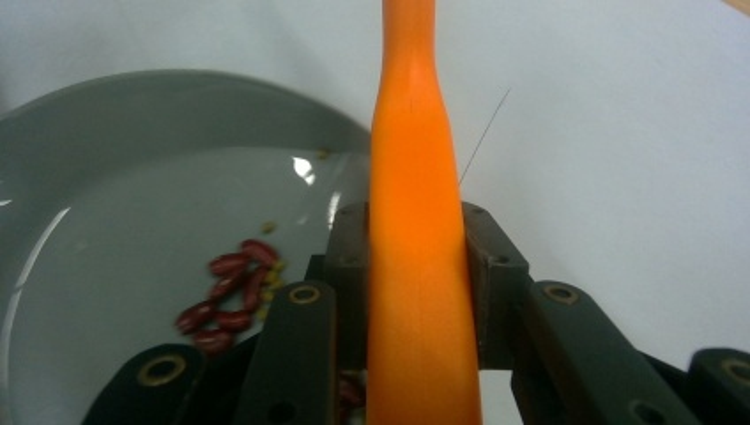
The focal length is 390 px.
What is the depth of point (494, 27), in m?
0.21
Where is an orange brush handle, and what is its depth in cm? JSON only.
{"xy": [423, 378], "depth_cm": 7.1}
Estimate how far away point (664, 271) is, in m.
0.15
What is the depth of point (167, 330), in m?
0.15
